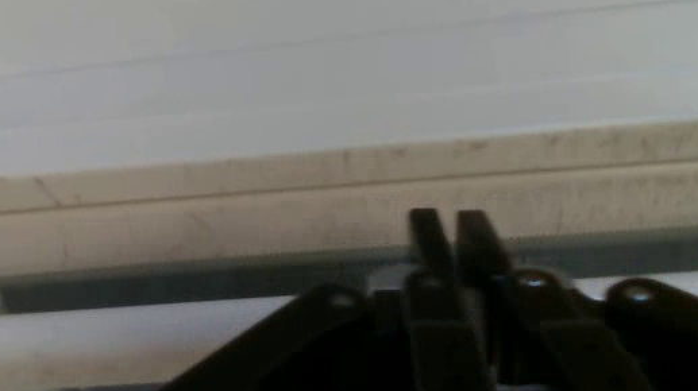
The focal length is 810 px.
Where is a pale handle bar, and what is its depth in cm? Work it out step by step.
Location: (73, 337)
Edge pixels: (78, 312), (83, 386)
Apparent size = sqrt((83 - 78)**2 + (386 - 312)**2) = 74 px
Physical size ~ 2.0 cm
Distance from the camera = focal length * physical size / apparent size = 810 * 2.0 / 74 = 21.9 cm
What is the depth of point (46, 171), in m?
0.258
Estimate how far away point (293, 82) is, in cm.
27.5
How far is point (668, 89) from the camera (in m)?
0.248
